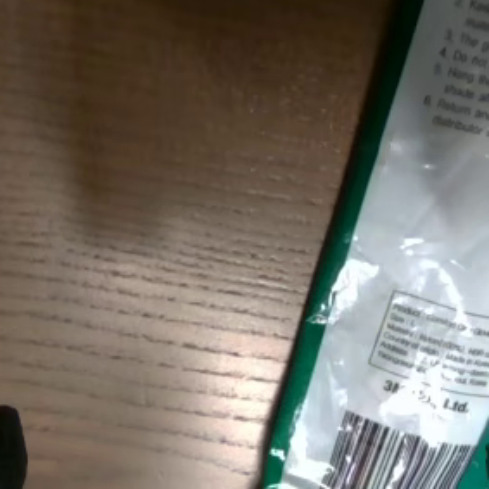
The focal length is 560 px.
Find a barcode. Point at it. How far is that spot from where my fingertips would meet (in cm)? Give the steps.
Where the fingertips would meet: at (248, 439), depth ~ 9.5 cm
Barcode: at (394, 474), depth ~ 15.8 cm
Forward = object depth - fingertip depth = 15.8 - 9.5 = 6.3 cm
Right of the fingertips ~ 4.1 cm
Down from the fingertips ~ 3.2 cm
Distance = sqrt(forward**2 + right**2 + down**2) = sqrt(6.3**2 + 4.1**2 + 3.2**2) = 8.2 cm
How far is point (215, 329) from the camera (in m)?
0.15
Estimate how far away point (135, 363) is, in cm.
15.6
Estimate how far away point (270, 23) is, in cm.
12.7
